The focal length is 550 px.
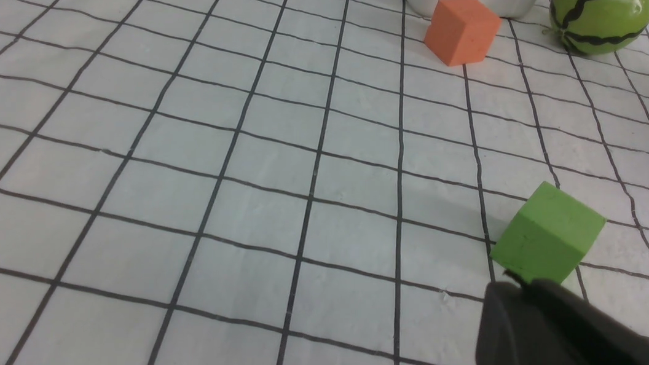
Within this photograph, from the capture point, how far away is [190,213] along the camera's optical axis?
26.7 centimetres

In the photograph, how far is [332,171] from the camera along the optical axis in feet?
1.022

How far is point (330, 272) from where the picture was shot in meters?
0.262

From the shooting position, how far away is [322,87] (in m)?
0.368

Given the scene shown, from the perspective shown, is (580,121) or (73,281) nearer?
(73,281)

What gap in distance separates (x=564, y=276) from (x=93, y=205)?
0.224 meters

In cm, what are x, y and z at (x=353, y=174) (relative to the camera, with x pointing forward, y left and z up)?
(31.5, -1.6, 0.5)

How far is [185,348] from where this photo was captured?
0.218 meters

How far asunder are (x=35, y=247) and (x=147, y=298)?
2.12 inches

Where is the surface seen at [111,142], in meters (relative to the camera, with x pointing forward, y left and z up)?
(0.288, 0.112, 0.021)

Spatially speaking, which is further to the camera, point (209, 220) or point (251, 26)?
point (251, 26)

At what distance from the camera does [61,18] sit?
0.358 meters

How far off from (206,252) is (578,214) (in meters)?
0.179

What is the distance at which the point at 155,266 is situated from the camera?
241 mm

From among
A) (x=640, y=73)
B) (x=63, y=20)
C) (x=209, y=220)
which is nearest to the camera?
(x=209, y=220)

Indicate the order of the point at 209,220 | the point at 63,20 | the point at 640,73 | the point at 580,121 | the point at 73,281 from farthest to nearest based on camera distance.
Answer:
the point at 640,73
the point at 580,121
the point at 63,20
the point at 209,220
the point at 73,281

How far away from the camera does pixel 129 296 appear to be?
22.8 cm

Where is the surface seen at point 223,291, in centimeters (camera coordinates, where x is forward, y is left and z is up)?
(24.0, 4.4, -4.8)

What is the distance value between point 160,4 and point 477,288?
0.954 feet

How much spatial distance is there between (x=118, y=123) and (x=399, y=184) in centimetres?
15.9

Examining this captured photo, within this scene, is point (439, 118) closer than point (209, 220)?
No

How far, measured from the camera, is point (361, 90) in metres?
0.376

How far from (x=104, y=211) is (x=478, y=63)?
0.305m
